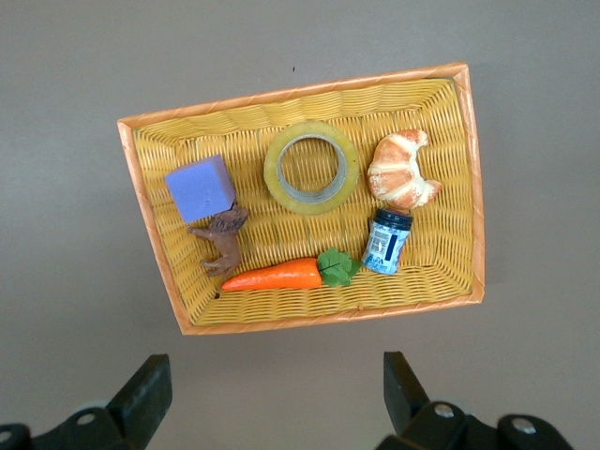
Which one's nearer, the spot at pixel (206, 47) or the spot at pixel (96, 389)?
spot at pixel (206, 47)

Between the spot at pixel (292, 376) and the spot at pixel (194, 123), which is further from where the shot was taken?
spot at pixel (292, 376)

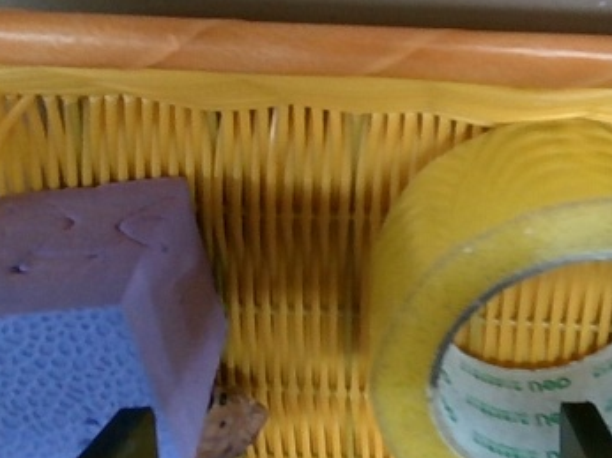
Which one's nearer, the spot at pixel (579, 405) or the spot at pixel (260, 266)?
spot at pixel (579, 405)

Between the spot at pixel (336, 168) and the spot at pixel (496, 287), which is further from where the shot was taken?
spot at pixel (336, 168)

